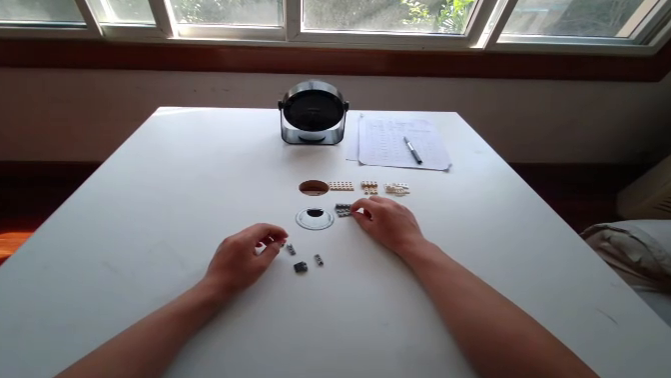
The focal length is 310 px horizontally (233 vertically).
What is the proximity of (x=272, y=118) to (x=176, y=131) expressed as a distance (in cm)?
26.5

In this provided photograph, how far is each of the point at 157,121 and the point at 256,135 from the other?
302 mm

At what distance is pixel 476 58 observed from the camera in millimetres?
1456

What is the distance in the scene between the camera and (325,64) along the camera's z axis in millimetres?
1444

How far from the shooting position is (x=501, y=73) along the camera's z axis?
1.617 meters

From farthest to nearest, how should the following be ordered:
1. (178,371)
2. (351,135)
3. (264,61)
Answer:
1. (264,61)
2. (351,135)
3. (178,371)

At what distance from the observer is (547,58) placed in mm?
1417

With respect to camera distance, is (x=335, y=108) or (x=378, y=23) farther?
(x=378, y=23)

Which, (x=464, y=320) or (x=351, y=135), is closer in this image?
(x=464, y=320)

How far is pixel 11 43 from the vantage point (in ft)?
3.672

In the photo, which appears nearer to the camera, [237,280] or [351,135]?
[237,280]

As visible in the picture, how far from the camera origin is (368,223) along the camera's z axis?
0.526 m

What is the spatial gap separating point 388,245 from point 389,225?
42mm

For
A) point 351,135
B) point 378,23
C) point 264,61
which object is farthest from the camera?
point 264,61

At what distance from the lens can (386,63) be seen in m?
1.506

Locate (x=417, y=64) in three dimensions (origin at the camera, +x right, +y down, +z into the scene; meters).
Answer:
(0.399, -0.811, 1.529)

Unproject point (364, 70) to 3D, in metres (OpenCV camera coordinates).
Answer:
(0.143, -0.804, 1.579)

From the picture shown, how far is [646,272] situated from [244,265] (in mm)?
1173

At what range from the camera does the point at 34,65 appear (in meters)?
1.209

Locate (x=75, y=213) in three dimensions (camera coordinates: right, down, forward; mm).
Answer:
(-472, 59, 533)

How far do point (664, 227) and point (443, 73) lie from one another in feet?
3.983

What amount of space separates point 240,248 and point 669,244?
1188 mm

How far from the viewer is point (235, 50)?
126.1cm
